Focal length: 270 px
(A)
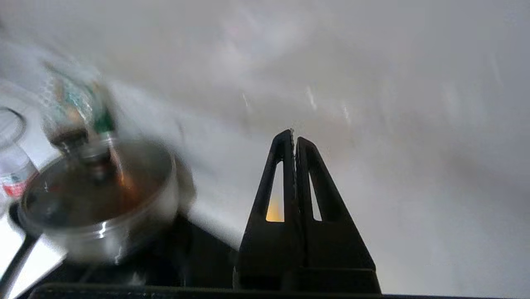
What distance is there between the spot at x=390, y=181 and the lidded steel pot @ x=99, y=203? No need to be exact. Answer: 475 millimetres.
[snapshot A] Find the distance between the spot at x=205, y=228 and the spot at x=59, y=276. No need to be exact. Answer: 264 millimetres.
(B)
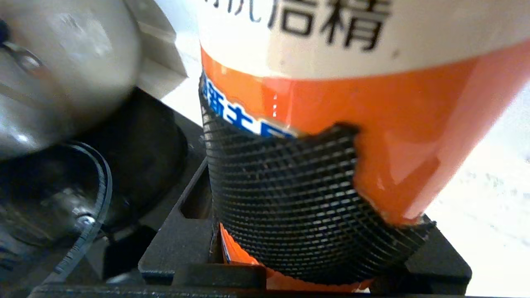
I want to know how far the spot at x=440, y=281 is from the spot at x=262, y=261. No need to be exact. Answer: 49 millimetres.
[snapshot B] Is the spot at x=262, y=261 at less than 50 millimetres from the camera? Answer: No.
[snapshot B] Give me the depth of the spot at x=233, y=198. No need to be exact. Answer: 68 millimetres.
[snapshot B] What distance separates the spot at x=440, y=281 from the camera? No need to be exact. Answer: 73 millimetres.
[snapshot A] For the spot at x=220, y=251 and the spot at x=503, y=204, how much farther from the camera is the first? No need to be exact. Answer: 190 millimetres.
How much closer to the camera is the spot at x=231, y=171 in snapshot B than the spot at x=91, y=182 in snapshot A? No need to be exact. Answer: 427 millimetres.
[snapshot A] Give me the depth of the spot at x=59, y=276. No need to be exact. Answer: 477 millimetres.
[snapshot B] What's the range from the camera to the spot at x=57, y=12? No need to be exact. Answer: 205 millimetres.
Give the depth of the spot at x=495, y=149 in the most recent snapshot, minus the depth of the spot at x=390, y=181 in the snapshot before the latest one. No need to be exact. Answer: -200 millimetres.
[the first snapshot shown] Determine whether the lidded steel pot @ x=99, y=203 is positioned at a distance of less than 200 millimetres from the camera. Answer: No.
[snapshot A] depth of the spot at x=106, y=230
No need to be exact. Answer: 431 millimetres.
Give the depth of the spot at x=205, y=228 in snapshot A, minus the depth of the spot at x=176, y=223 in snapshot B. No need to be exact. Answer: 465 millimetres.
